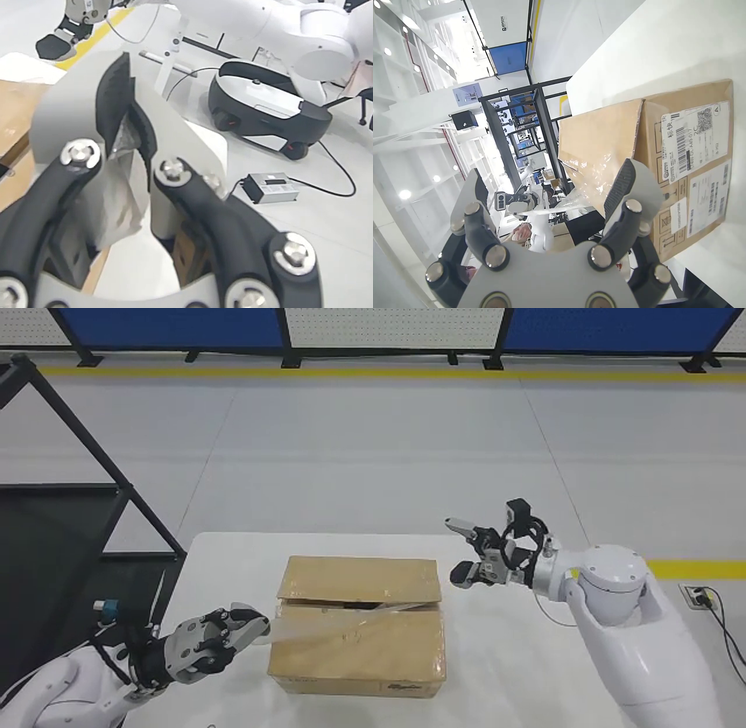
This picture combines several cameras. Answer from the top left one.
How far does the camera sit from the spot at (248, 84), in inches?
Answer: 80.2 inches.
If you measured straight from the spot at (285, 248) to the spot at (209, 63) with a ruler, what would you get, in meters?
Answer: 2.965 meters.
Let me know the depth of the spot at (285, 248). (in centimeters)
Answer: 8.1 centimeters.
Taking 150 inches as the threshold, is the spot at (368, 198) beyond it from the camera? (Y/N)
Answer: N.
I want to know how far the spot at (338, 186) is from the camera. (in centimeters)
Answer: 223.1 centimeters.
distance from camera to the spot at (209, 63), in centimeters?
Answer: 293.0 centimeters.
